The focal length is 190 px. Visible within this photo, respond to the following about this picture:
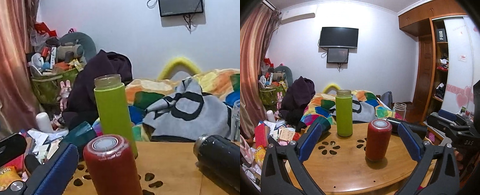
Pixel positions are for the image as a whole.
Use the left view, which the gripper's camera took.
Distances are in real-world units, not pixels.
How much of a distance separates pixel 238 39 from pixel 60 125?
5.348 feet

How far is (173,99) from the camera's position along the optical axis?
0.737 meters

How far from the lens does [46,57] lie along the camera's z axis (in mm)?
2077

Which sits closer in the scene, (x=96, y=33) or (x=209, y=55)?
(x=209, y=55)

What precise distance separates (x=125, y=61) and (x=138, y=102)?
0.382 meters

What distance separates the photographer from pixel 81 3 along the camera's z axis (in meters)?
1.999

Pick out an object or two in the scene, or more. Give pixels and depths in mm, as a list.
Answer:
- black flask (228, 166): 247 mm

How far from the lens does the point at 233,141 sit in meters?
0.306

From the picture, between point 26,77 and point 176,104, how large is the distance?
1830mm

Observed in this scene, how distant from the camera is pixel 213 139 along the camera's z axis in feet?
0.998

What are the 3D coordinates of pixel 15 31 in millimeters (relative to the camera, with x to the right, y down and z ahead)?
(-1205, -701, 1852)

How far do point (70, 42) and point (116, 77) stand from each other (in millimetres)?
1863

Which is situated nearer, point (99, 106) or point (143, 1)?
point (99, 106)

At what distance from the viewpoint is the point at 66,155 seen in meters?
0.104

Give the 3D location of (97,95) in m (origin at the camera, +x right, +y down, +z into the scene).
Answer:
(-0.044, -0.005, 0.376)

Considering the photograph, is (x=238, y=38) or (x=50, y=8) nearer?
(x=238, y=38)

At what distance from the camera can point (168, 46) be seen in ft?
5.871

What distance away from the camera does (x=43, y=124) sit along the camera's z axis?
112.7cm
